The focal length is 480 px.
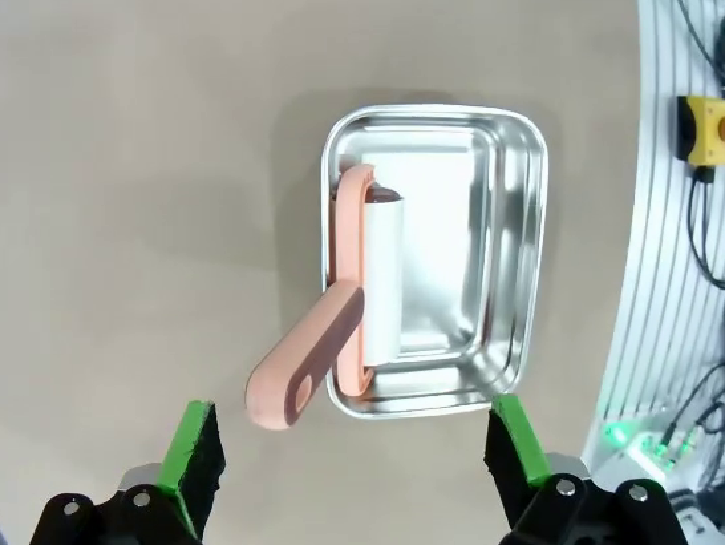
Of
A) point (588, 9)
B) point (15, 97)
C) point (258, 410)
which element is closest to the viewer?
point (258, 410)

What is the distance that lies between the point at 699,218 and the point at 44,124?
2.286 feet

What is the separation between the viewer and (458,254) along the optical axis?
0.324m

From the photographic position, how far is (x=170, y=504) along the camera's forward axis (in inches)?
3.57

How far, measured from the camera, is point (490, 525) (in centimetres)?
42.1

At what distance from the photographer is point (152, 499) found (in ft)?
0.297

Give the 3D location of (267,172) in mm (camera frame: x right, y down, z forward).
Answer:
(-59, -62, 291)

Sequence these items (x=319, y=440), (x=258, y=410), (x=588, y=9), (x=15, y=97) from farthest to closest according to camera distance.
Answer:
(x=319, y=440) > (x=588, y=9) > (x=15, y=97) > (x=258, y=410)

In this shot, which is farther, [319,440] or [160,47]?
[319,440]

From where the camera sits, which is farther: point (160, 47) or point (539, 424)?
point (539, 424)

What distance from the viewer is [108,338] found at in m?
0.307

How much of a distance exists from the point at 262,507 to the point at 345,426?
0.363 feet

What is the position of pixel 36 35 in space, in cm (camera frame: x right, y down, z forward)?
(-21.2, -15.7, 23.7)

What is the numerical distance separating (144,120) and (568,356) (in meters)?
0.361

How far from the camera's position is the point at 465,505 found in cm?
40.4

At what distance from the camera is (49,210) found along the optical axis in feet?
0.899

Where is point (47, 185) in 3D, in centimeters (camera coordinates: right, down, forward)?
(-20.9, -5.8, 26.9)

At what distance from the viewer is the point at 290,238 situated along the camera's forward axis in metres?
0.306

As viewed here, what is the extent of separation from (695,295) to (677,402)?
0.583ft

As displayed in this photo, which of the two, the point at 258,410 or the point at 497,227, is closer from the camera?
the point at 258,410

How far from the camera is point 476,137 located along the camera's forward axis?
299 mm

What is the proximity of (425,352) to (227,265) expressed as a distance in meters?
0.150

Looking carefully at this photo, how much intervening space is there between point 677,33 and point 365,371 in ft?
1.760
